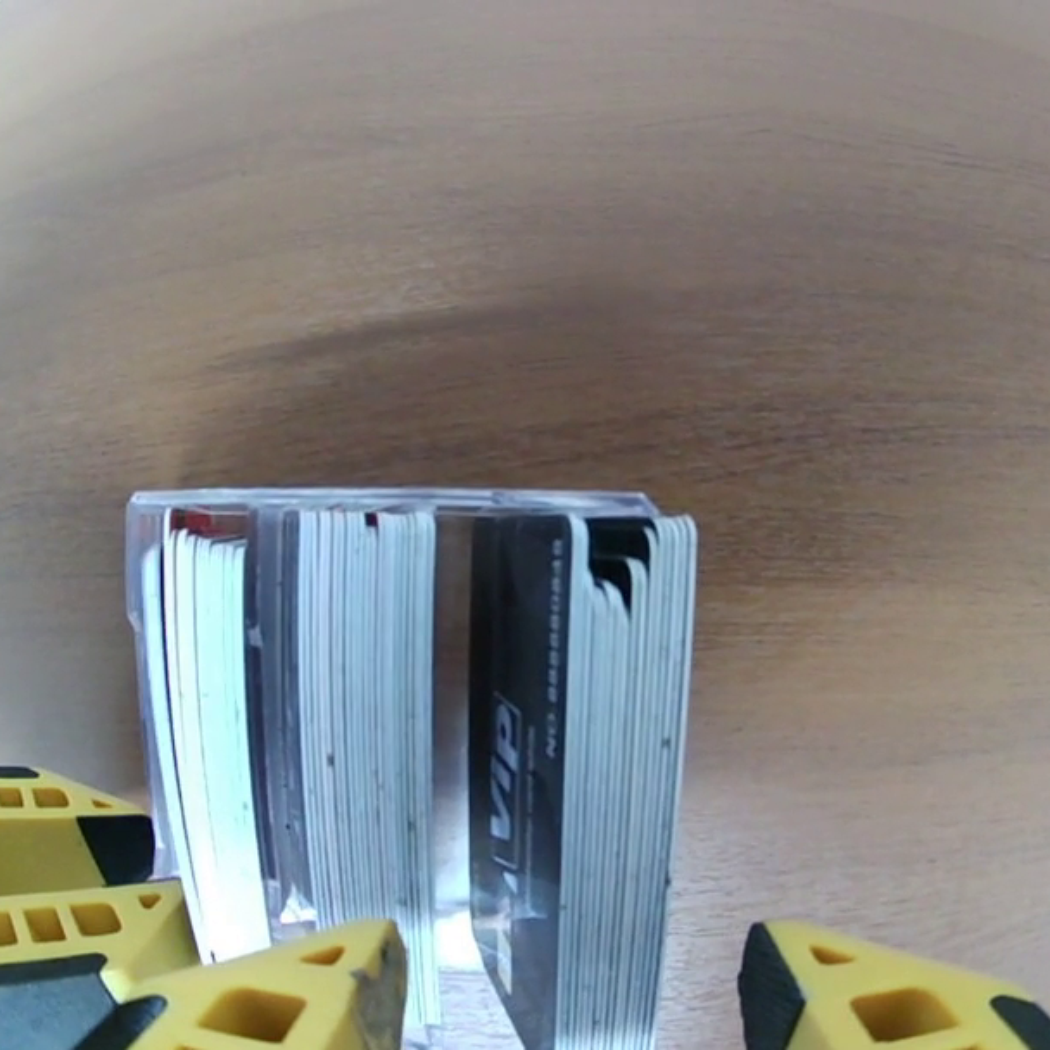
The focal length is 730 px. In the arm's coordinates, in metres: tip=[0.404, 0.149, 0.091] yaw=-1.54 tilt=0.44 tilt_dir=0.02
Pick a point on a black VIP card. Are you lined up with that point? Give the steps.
Black VIP card: pixel (529, 800)
Where the gripper would land: (617, 919)
Offset right in the image ≈ -0.013 m
Offset up in the image ≈ 0.014 m
Image right, in the arm's axes = (cos(yaw), sin(yaw)) = (cos(-1.54), sin(-1.54)) = (0.031, -1.000)
Image up, in the arm's axes = (-sin(yaw), cos(yaw)) = (1.000, 0.031)
Move = offset right × image right + offset up × image up = -0.013 × (0.031, -1.000) + 0.014 × (1.000, 0.031) = (0.014, 0.013) m
Goal = tip + move = (0.404, 0.149) + (0.014, 0.013) = (0.418, 0.162) m
Distance to move = √(0.014² + 0.013²) = 0.019 m
Lined up (within 0.02 m)? 0.019 < 0.02, so yes
